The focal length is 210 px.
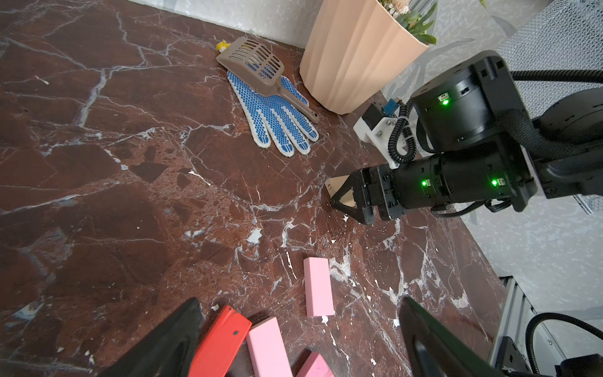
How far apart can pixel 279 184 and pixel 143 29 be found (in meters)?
0.28

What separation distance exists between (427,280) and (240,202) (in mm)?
355

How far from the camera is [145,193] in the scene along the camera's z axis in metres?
0.21

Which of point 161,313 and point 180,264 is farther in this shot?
point 180,264

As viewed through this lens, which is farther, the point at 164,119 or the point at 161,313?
the point at 164,119

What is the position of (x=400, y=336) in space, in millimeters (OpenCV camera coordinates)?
(141, 196, 298)

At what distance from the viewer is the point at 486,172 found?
193mm

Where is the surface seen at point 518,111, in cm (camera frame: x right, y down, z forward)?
(17.5, -5.7, 17.0)

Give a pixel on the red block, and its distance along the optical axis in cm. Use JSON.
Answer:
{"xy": [221, 342], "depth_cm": 18.0}

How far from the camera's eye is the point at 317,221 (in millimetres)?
310

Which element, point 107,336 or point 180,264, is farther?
point 180,264

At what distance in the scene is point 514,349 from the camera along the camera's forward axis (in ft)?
1.31

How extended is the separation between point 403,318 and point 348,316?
205 millimetres

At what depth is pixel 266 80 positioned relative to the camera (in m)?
0.35

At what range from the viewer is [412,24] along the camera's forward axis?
36.7 centimetres

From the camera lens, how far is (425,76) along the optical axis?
2.093 feet

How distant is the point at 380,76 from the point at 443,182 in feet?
0.77

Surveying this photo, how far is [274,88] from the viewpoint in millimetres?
370
